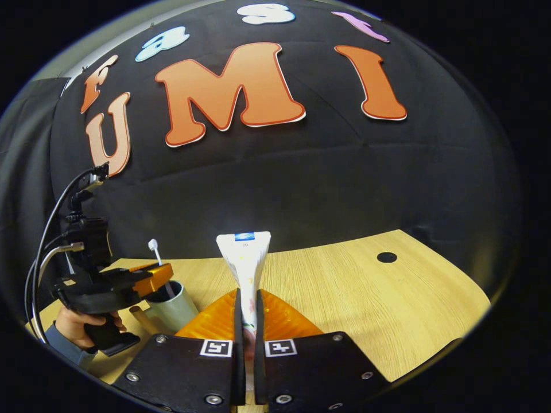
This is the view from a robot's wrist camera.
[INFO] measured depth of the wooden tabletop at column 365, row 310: 22.9 centimeters
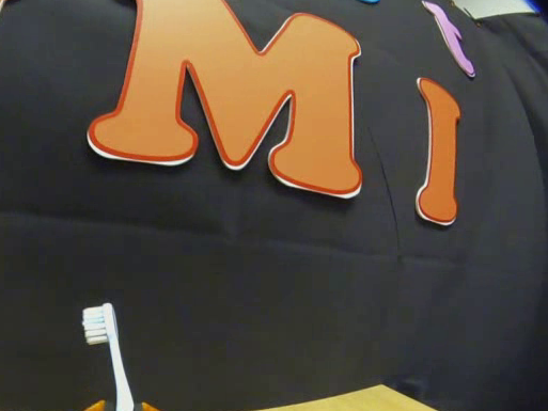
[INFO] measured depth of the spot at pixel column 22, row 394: 28.9 centimeters
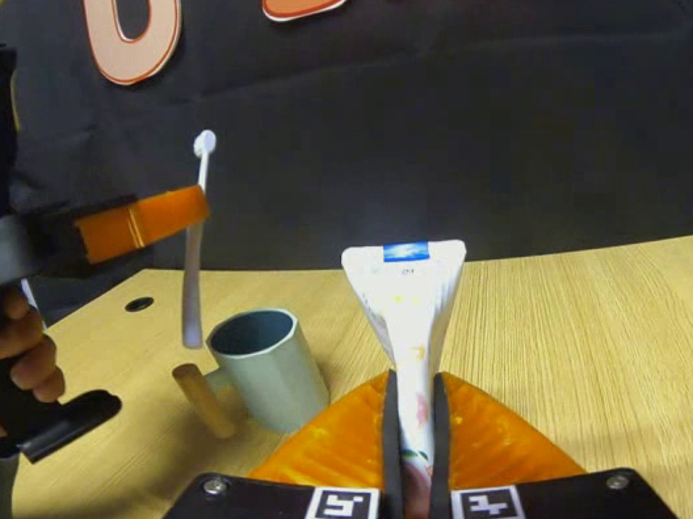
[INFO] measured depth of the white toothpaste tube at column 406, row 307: 14.1 centimeters
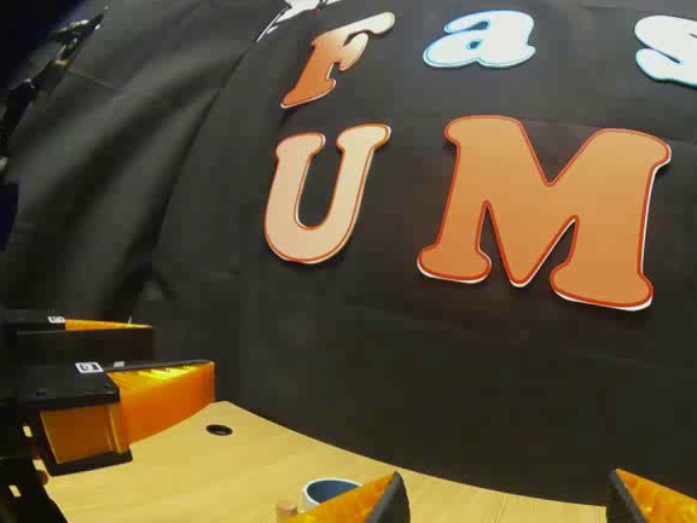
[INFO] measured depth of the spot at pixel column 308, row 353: 72.0 centimeters
